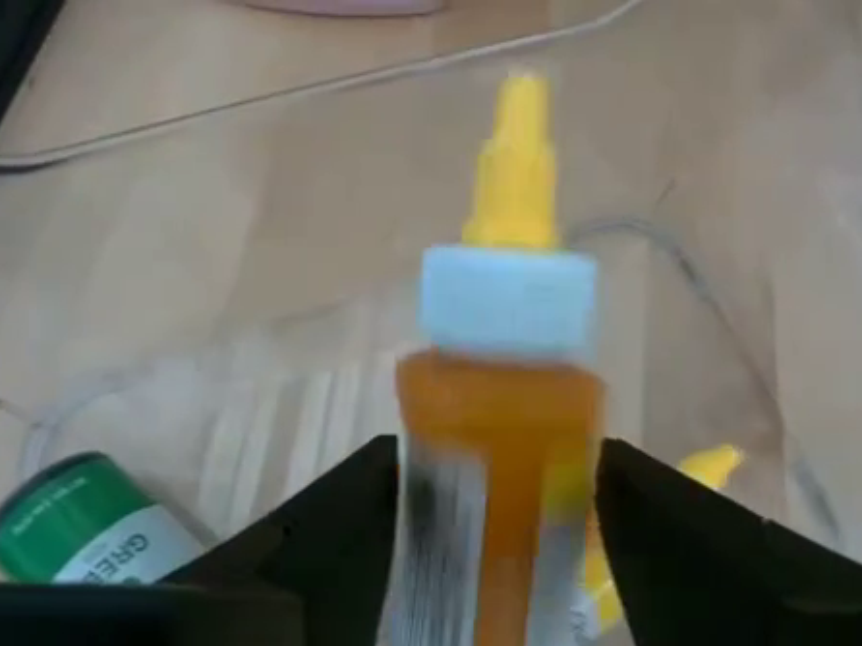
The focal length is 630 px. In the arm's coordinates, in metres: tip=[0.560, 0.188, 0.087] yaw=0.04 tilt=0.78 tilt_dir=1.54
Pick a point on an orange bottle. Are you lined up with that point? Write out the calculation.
Orange bottle: pixel (501, 399)
Where the gripper would land, going straight down: (494, 463)
Error right in the picture ≈ -0.002 m
Error up in the picture ≈ 0.004 m
Picture right, in the arm's axes = (cos(yaw), sin(yaw)) = (cos(0.04), sin(0.04)) = (0.999, 0.040)
Picture up, in the arm's axes = (-sin(yaw), cos(yaw)) = (-0.040, 0.999)
Move = error right * picture right + error up * picture up = -0.002 * (0.999, 0.040) + 0.004 * (-0.040, 0.999) = (-0.002, 0.004) m
New position = tip + move = (0.560, 0.188) + (-0.002, 0.004) = (0.558, 0.192) m
Length of the move = sqrt((-0.002)^2 + 0.004^2) = 0.004 m
Lined up (within 0.02 m)? 0.004 < 0.02, so yes
